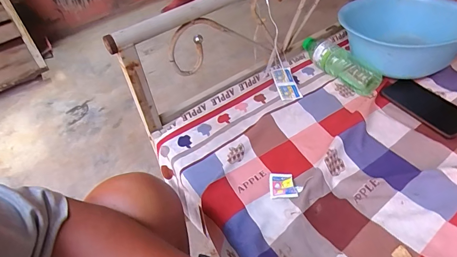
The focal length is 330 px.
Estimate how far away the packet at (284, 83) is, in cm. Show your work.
Endpoints: (279, 68), (293, 100)
Actual size ~ 8.1 cm
Size in the image = sqrt((293 - 279)**2 + (100 - 68)**2) = 35 px
Distance from the camera = focal length * actual size / size in the image = 330 * 8.1 / 35 = 76.4 cm
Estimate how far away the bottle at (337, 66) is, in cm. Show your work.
Endpoints: (303, 40), (377, 88)
Actual size ~ 20.2 cm
Size in the image = sqrt((377 - 303)**2 + (88 - 40)**2) = 88 px
Distance from the camera = focal length * actual size / size in the image = 330 * 20.2 / 88 = 75.8 cm
